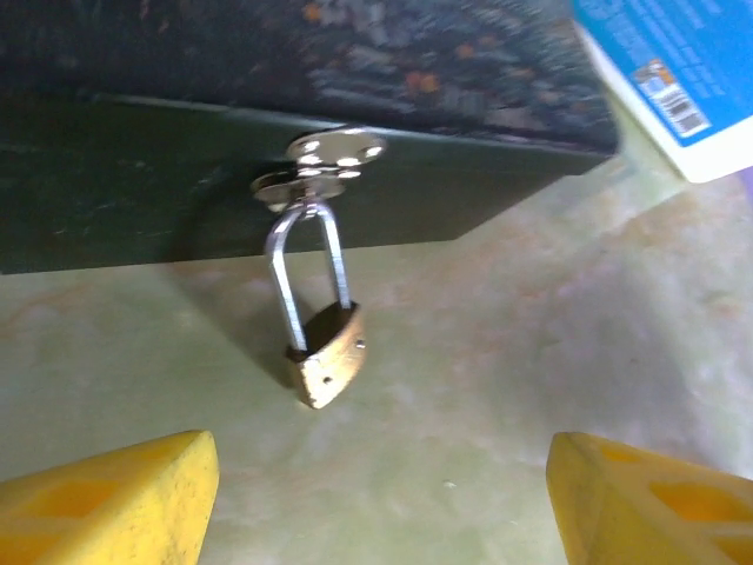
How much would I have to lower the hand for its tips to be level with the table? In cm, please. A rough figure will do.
7
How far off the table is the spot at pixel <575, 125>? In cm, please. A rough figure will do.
9
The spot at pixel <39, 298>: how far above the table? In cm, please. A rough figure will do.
0
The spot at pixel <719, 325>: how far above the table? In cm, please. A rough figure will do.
0
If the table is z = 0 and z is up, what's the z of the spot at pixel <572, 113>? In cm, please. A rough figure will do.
9
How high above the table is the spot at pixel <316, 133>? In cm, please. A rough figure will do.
8
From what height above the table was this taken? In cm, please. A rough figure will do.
15
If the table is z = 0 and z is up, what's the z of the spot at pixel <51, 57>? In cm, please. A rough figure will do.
9
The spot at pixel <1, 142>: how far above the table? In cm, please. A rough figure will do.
7
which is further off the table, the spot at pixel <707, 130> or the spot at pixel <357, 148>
spot at pixel <357, 148>
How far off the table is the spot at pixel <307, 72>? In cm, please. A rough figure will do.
9
